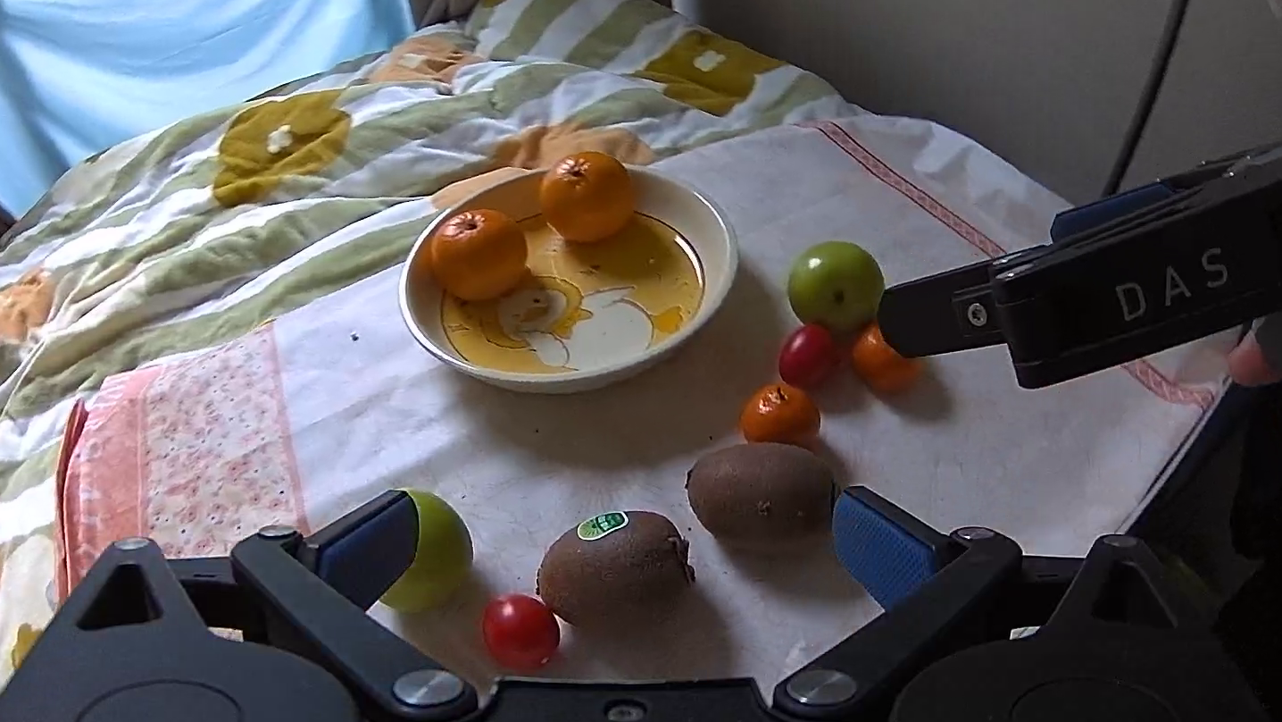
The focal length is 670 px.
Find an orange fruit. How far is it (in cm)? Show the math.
Pixel: (588, 190)
Edge pixels: (544, 214), (631, 179)
Span in pixels = √((631 - 544)² + (214 - 179)²) = 94 px
Actual span ≈ 5.9 cm
Depth = focal length × actual span / span in pixels = 670 × 5.9 / 94 = 42.1 cm
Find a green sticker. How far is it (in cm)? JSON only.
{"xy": [613, 521], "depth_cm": 26.2}
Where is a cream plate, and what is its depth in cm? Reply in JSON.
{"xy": [598, 311], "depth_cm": 39.1}
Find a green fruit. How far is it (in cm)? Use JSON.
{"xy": [836, 279], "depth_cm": 34.1}
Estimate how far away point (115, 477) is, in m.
0.332
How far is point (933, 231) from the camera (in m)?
0.430
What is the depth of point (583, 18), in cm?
110.7
